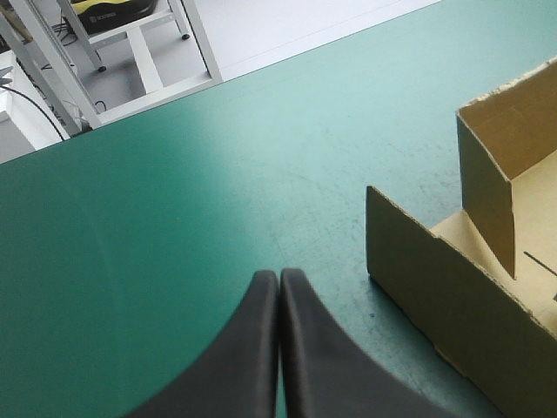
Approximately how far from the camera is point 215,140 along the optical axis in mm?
535

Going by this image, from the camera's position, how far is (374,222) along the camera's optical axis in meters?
0.306

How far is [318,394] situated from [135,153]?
1.701ft

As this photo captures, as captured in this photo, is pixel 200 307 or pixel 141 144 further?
pixel 141 144

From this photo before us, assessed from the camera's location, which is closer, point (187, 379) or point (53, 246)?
point (187, 379)

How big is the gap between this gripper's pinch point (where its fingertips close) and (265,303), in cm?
2.6

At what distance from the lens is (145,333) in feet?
1.193

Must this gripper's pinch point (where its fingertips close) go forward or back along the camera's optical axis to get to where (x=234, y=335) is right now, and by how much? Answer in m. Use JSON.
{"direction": "back", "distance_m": 0.037}

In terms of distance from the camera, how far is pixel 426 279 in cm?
28.3

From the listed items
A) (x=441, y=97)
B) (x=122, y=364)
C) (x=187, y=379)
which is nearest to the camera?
(x=187, y=379)

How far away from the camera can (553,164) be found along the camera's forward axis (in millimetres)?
411

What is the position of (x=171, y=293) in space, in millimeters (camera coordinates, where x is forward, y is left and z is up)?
(388, 92, -96)

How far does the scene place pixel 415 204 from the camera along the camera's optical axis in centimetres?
41.4

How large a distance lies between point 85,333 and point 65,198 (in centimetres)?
19.1

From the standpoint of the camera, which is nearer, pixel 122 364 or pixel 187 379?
pixel 187 379

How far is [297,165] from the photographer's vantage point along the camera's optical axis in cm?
47.8

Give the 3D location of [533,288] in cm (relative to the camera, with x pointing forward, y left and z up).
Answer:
(33.2, -19.8, -7.7)

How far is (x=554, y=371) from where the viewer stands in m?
0.218

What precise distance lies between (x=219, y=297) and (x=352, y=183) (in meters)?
0.177

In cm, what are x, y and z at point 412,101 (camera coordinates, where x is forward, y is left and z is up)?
(52.1, -16.6, 10.4)

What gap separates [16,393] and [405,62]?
557mm

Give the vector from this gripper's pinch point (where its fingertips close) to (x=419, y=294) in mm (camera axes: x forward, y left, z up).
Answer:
(182, -99, -43)

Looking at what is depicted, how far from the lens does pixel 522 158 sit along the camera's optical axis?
395 mm

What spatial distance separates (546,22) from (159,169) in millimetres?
549

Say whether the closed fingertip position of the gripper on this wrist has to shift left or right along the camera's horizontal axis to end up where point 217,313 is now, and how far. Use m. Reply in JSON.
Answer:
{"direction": "left", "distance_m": 0.051}

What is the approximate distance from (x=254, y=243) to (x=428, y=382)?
0.187m

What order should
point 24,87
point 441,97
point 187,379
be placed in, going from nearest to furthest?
point 187,379 → point 441,97 → point 24,87
